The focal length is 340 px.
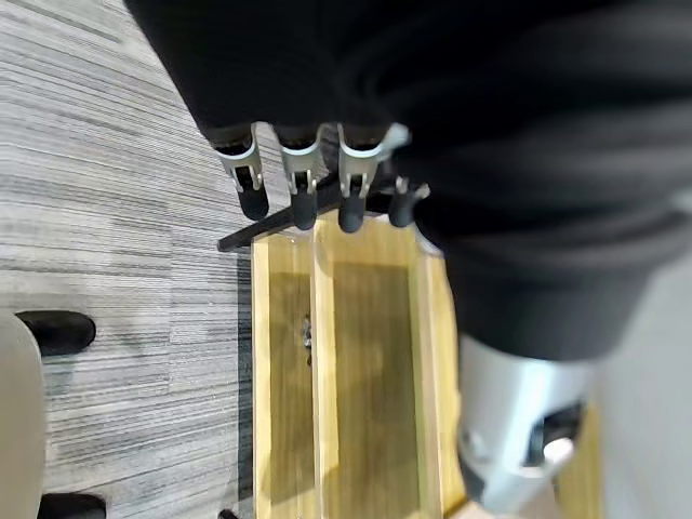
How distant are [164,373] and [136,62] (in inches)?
21.96

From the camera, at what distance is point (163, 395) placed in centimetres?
58.9

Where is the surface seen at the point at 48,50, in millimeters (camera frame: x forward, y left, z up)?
(517, 480, 364)

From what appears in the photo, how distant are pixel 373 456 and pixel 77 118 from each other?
71.3 cm

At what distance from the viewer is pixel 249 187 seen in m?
0.153

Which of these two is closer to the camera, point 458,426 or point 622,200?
point 622,200

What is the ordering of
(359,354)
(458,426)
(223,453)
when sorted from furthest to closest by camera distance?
(223,453) → (359,354) → (458,426)

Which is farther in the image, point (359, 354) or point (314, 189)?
point (359, 354)

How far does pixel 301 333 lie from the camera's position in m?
0.662

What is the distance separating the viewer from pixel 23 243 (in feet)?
1.587

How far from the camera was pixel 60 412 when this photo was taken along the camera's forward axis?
0.495 m

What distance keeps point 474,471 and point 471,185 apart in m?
0.053

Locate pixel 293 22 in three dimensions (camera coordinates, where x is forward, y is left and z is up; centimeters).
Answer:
(5.3, 0.9, 4.1)

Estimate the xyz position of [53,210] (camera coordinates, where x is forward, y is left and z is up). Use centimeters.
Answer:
(51.0, 45.6, 10.8)

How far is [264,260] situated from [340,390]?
11.18 inches

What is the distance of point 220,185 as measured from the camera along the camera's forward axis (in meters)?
0.684

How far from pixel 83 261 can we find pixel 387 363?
1.671 feet

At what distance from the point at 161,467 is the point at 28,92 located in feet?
2.075

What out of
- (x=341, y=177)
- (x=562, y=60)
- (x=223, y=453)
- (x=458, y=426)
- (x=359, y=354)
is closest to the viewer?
(x=562, y=60)

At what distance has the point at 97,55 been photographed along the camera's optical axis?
22.09 inches

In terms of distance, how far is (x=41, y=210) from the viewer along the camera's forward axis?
0.500 m

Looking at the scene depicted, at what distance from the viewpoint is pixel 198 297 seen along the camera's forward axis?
64.0cm

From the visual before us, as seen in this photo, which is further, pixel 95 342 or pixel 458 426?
pixel 95 342
